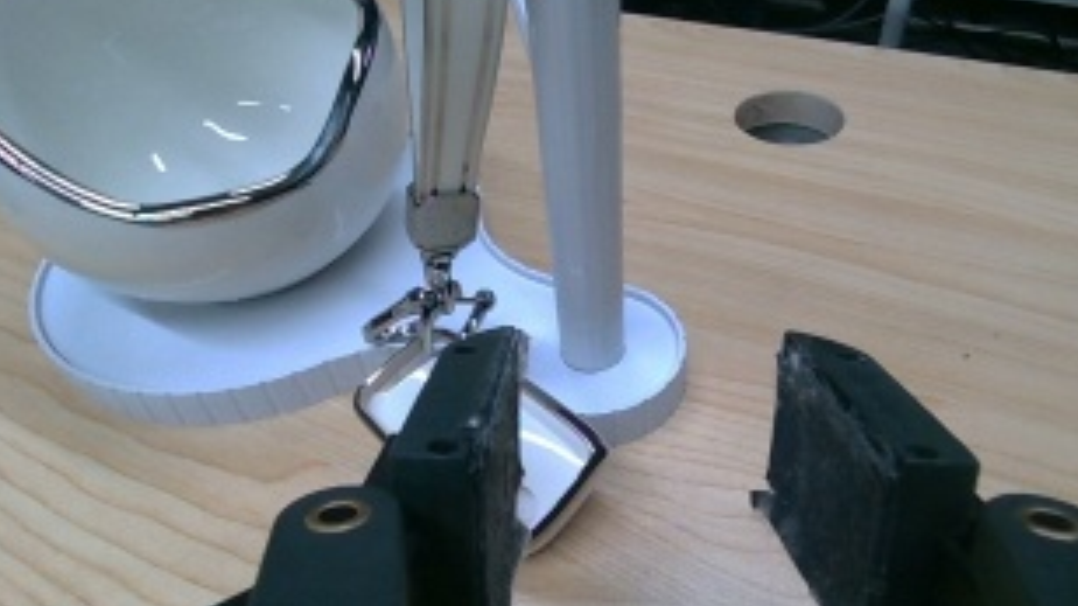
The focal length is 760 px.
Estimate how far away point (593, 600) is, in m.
0.196
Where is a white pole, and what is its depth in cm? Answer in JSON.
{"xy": [575, 159], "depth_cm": 17.9}
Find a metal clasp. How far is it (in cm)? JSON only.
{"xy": [425, 306], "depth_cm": 21.0}
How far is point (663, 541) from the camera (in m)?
0.206
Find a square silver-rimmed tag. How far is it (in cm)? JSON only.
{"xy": [554, 464], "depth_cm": 20.0}
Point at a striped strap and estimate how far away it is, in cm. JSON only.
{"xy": [449, 68], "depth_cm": 15.9}
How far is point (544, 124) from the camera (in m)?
0.175
